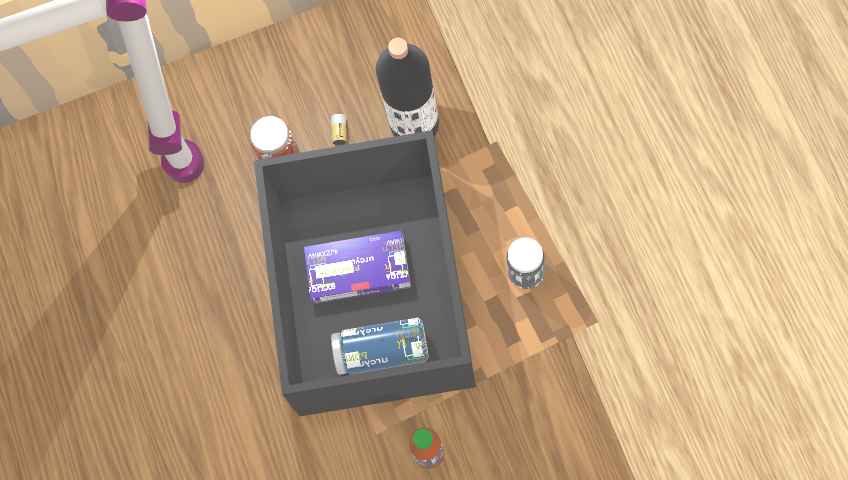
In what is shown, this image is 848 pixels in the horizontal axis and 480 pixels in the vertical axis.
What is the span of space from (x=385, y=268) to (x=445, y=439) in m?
0.306

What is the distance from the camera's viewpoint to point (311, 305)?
2.512 metres

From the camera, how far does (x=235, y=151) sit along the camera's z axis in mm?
2619

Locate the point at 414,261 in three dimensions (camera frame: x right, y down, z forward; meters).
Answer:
(-0.016, 0.037, 2.523)

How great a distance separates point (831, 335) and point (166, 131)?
168.0cm

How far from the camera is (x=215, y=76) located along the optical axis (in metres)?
2.670

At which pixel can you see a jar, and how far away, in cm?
[525,263], 240.0 cm

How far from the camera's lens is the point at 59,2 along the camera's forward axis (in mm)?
2032

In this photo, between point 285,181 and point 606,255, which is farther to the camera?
point 606,255

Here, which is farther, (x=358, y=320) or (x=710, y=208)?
(x=710, y=208)

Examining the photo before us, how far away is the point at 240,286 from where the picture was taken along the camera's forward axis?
253.7cm

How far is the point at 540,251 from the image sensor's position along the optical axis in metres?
2.405

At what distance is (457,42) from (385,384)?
1.507 meters

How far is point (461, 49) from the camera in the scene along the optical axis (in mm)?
3642

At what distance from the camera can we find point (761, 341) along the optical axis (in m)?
3.346

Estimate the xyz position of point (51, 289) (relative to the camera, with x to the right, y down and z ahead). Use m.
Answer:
(-0.652, 0.087, 2.563)

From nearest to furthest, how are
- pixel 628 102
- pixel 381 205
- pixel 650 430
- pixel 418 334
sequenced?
pixel 418 334 → pixel 381 205 → pixel 650 430 → pixel 628 102

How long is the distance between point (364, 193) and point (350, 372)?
1.099 ft
